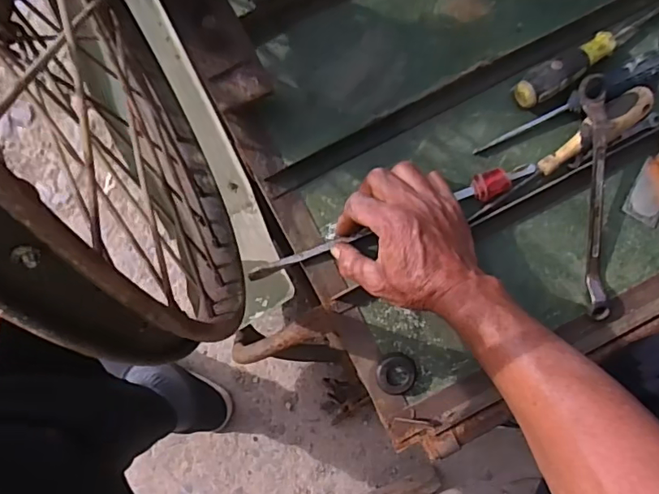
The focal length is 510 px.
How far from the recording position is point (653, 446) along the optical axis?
264 mm

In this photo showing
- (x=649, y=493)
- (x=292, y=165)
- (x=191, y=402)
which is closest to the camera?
(x=649, y=493)

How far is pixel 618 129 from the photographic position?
0.449 metres

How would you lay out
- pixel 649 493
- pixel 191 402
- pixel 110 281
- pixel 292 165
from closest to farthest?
pixel 110 281, pixel 649 493, pixel 292 165, pixel 191 402

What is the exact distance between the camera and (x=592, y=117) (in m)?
0.448

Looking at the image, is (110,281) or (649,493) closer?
(110,281)

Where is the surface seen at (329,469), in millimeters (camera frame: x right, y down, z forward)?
(1, 330, 738)

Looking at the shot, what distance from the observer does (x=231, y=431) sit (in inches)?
29.97

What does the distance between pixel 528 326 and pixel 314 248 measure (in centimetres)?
20.3

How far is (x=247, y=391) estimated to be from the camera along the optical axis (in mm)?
770

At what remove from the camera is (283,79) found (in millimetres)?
478

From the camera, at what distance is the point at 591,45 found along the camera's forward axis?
0.464 metres

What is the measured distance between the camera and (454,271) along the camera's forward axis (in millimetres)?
409

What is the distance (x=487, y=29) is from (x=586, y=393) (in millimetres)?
343

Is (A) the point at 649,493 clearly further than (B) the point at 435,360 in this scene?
No

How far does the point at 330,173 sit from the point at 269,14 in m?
0.144

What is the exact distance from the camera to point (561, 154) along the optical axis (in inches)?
18.25

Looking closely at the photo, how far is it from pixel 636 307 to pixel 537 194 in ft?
0.509

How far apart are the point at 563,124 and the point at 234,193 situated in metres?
0.422

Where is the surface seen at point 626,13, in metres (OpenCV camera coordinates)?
(0.286, -0.224, 0.483)

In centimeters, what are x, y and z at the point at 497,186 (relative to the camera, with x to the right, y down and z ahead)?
(15.4, -5.5, 45.9)

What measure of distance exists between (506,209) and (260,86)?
246 mm

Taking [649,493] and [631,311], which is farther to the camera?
[631,311]
